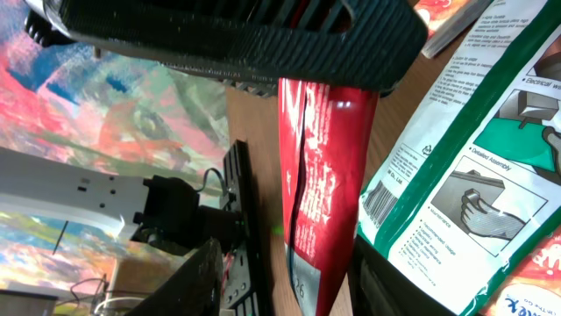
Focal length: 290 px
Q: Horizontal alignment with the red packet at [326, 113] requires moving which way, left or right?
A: I'd say right.
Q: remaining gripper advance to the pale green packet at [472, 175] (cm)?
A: Estimated 7.9 centimetres.
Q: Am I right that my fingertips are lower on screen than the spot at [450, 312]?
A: No.
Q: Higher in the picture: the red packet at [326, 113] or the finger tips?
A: In the picture, the red packet at [326, 113] appears higher than the finger tips.
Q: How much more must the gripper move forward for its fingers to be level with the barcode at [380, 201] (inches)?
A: Close to 5.0 inches.
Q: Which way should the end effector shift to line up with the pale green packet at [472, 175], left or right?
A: Easy: right.
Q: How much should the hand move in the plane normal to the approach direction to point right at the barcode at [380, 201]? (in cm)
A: You'd move 8.4 centimetres right and 5.9 centimetres down.
